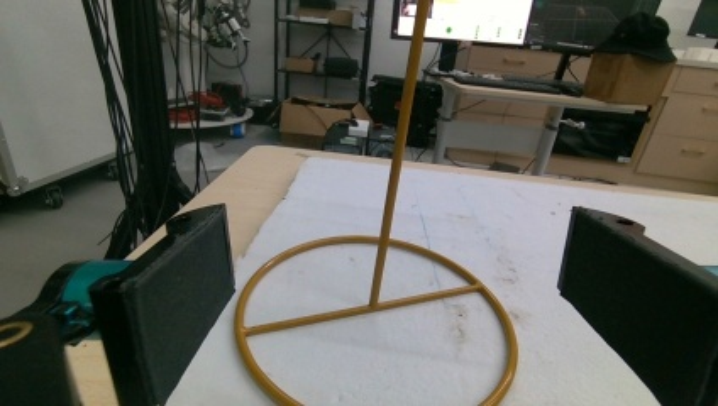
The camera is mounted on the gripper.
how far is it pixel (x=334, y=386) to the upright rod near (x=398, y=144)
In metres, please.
0.12
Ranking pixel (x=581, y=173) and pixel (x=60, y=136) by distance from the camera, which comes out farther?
pixel (x=581, y=173)
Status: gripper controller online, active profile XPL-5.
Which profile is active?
The active profile is XPL-5.
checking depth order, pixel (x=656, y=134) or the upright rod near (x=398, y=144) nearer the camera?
upright rod near (x=398, y=144)
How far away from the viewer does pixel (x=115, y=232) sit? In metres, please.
1.13
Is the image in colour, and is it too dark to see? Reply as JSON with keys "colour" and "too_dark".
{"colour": true, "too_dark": false}
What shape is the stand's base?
A ring with a crossbar
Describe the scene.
A mustard-coloured metal stand with a vertical rod sits on a white cover over a wooden table, between two black gripper fingers. Behind it is a cluttered workspace with shelving, cardboard boxes, hanging black cables, and a desk with a lit screen and a dark hat resting on a box.
